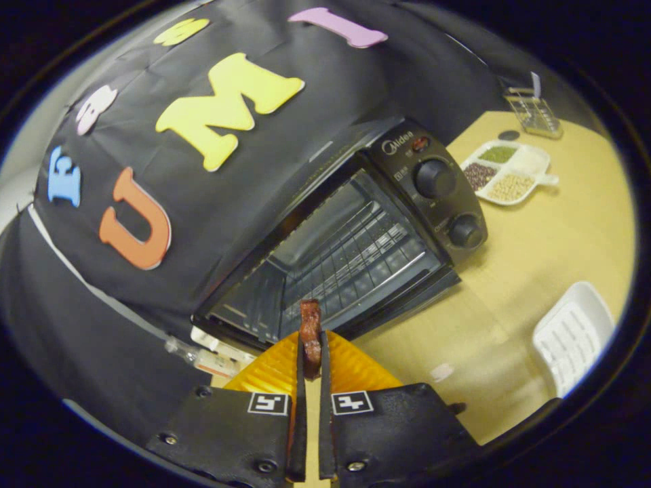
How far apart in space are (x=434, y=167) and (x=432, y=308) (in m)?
0.180

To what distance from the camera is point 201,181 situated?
1.520ft

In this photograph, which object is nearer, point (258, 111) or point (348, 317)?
point (348, 317)

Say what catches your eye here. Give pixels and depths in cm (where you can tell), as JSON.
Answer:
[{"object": "toaster oven", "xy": [348, 230], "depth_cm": 39.8}, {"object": "counter", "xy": [525, 270]}]

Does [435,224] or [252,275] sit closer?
[435,224]

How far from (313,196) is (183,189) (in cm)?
48.3

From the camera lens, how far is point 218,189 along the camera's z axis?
1.569 ft

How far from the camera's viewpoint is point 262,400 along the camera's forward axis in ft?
0.191

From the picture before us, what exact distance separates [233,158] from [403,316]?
0.511 metres

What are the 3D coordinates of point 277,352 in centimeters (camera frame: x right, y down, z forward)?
(-2.7, 7.2, 10.9)

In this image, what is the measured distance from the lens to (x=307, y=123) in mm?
441

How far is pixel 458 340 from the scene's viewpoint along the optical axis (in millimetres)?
171

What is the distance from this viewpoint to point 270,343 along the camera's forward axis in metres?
0.262

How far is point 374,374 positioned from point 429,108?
0.684 m

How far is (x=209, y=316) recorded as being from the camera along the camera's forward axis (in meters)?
0.228

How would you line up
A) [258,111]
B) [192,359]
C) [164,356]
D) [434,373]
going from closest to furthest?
[434,373]
[192,359]
[258,111]
[164,356]

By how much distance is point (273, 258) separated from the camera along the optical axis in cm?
44.6

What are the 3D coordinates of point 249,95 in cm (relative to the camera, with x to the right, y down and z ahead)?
(-18.1, -42.7, 39.3)
